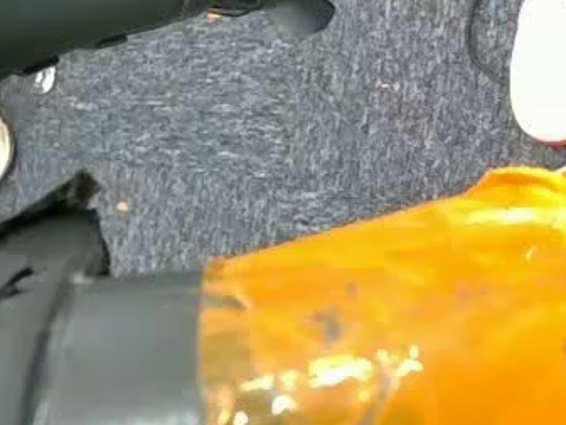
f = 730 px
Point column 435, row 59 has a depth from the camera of 0.699 metres.
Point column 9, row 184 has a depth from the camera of 1.111 metres.
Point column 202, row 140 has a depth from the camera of 0.887 metres.
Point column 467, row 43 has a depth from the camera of 0.679 metres.
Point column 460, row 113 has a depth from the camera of 0.681 metres.
